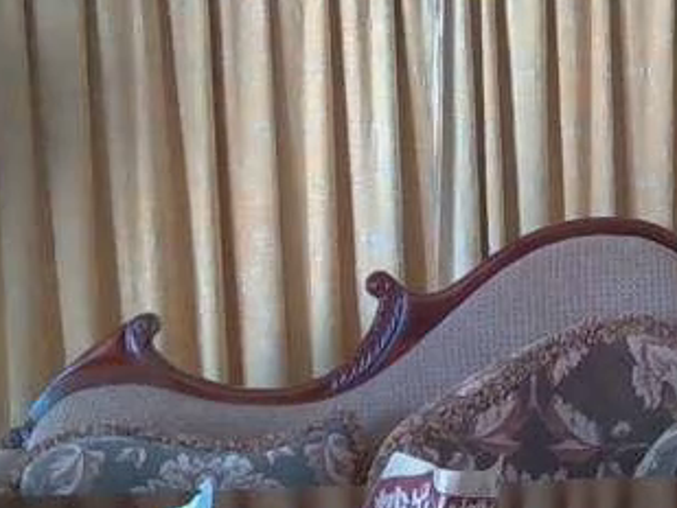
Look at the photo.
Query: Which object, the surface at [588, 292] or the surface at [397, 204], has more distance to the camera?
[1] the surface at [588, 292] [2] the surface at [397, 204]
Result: [2]
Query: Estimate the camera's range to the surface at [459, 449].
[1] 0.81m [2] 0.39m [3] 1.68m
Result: [3]
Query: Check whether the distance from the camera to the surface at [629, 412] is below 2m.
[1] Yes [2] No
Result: [1]
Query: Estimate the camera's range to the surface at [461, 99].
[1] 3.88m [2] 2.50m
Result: [2]
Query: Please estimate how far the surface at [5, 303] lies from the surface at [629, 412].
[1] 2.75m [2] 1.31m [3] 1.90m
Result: [3]
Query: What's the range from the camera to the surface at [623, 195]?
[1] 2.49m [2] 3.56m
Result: [1]
